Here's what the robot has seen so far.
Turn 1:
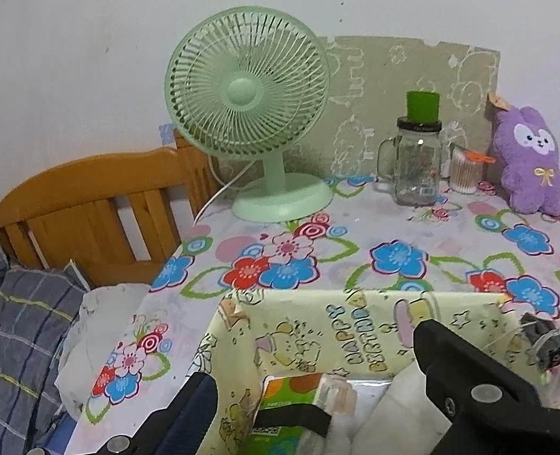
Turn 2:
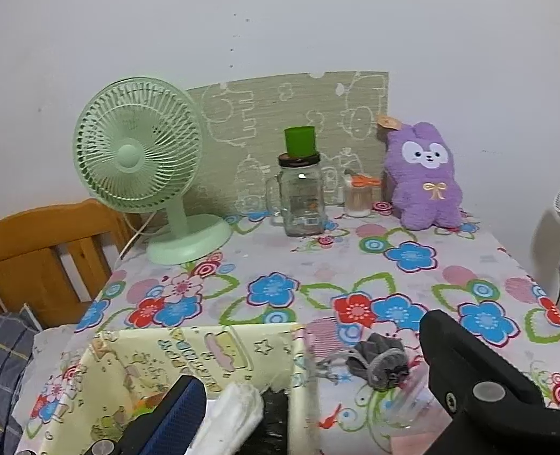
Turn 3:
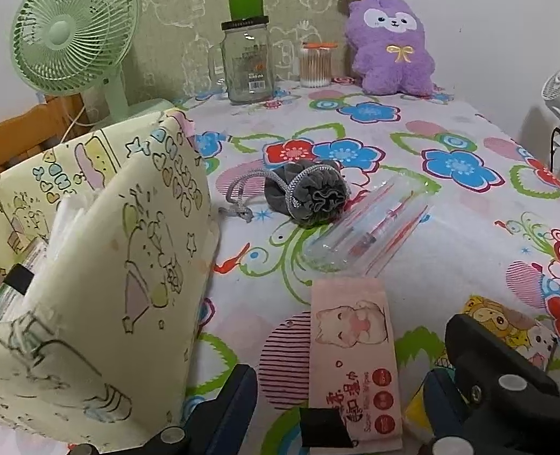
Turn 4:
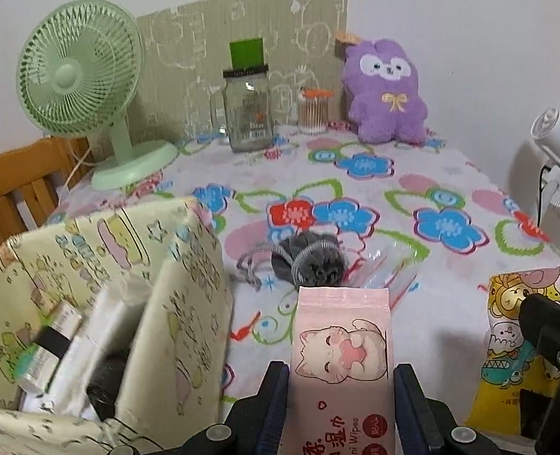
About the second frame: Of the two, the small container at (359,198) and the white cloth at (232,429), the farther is the small container.
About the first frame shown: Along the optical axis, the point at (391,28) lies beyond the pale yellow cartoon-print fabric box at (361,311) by 30 cm.
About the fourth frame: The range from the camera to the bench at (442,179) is 41 cm.
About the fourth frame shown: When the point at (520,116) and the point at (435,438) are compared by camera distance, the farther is the point at (520,116).
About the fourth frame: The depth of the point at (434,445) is 6 cm.
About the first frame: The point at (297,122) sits 42 cm from the camera.
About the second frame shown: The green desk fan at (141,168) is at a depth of 45 cm.
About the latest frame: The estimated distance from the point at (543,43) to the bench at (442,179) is 55 cm.
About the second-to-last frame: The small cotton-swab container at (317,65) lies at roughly 52 cm from the camera.
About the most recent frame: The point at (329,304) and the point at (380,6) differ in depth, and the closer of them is the point at (329,304).
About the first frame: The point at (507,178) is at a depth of 48 cm.
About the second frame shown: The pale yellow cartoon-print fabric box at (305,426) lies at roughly 16 cm from the camera.
